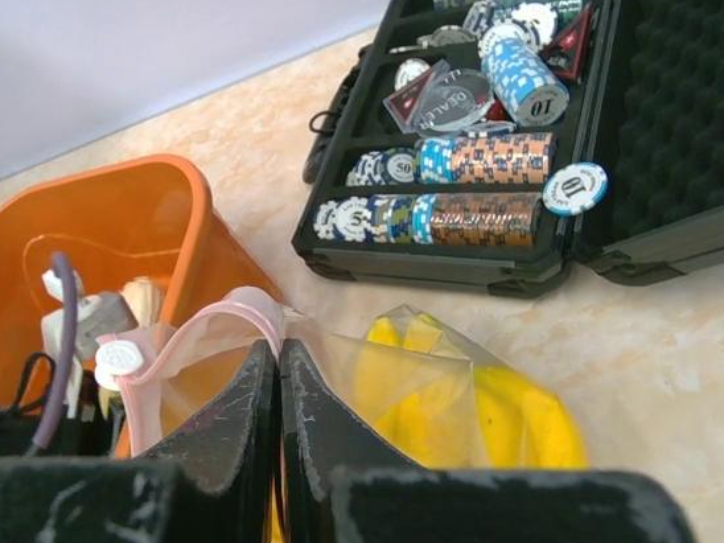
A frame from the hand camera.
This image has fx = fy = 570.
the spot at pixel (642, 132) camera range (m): 0.392
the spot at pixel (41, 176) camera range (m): 0.848
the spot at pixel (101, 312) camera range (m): 0.328
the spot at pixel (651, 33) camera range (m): 0.432
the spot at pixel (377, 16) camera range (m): 0.697
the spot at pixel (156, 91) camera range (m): 0.785
